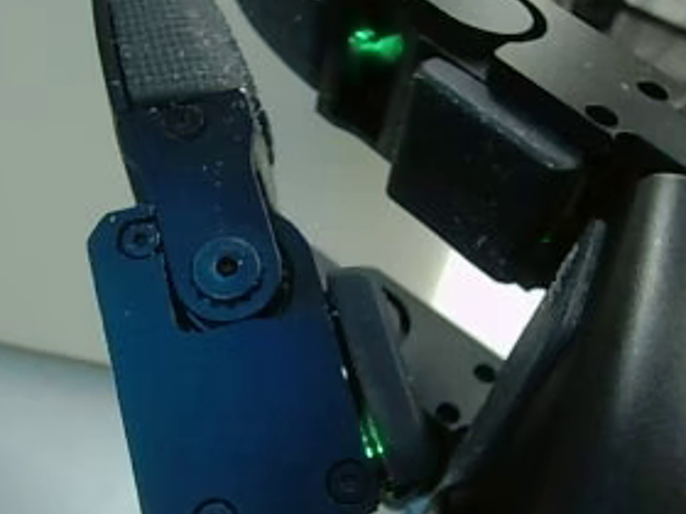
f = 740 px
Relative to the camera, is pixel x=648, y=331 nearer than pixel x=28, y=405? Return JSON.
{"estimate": true}

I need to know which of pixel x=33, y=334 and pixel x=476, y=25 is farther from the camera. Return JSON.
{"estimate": "pixel x=33, y=334"}

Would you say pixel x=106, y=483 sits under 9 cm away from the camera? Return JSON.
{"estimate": false}

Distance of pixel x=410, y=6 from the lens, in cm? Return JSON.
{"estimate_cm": 9.9}

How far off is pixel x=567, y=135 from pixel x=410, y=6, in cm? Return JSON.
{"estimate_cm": 2.7}

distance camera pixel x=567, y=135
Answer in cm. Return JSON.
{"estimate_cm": 8.9}

